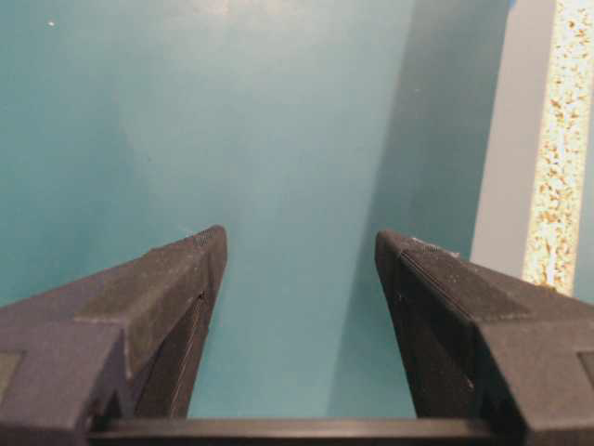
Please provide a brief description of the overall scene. Two dark gripper fingers extend into view from the lower corners, above a mostly empty blue-green surface. Along the right side lies a long, pale grey object with a speckled, tan and white strip beside it.
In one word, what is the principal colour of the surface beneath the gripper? Teal
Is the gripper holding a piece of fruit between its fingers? No, it is not.
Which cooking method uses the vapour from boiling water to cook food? Steaming
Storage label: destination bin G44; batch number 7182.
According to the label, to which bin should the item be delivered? The item should be delivered to bin G44.
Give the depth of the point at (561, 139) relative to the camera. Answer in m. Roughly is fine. 0.18 m
